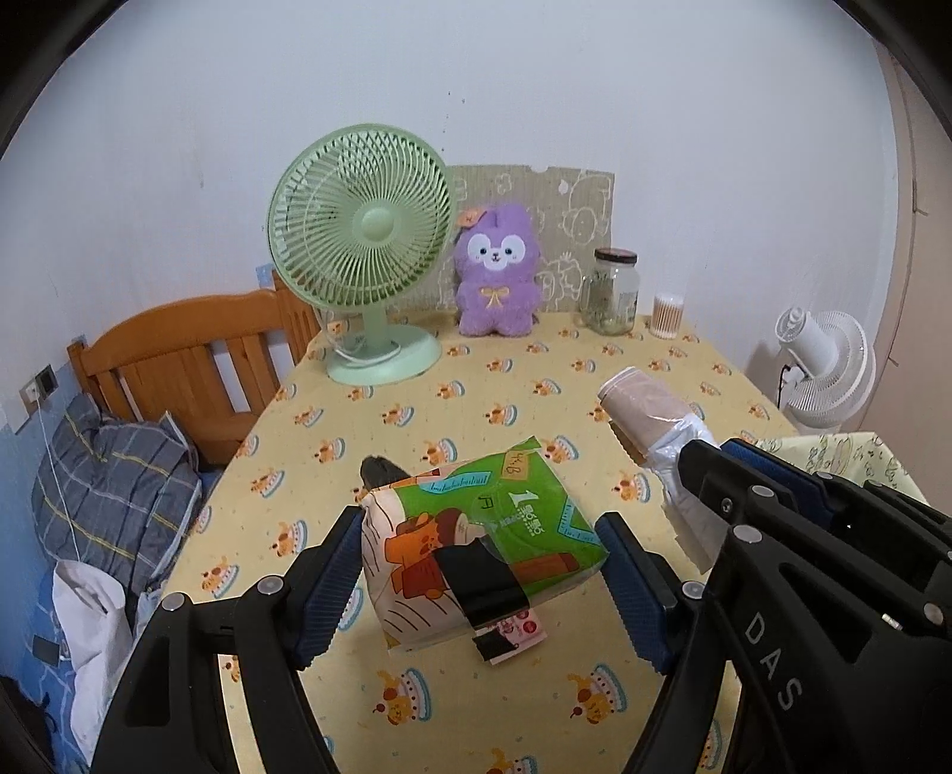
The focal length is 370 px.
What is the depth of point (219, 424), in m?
0.749
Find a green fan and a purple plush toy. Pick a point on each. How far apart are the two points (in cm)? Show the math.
Green fan: pixel (362, 216), depth: about 31.4 cm
Purple plush toy: pixel (497, 253), depth: about 53.2 cm
Offset across the image: about 15.5 cm
Depth offset = 53.2 - 31.4 = 21.8 cm
Total distance = sqrt(offset across the image^2 + depth offset^2) = sqrt(15.5^2 + 21.8^2) = 26.7 cm
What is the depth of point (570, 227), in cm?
58.5
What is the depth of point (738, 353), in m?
0.732
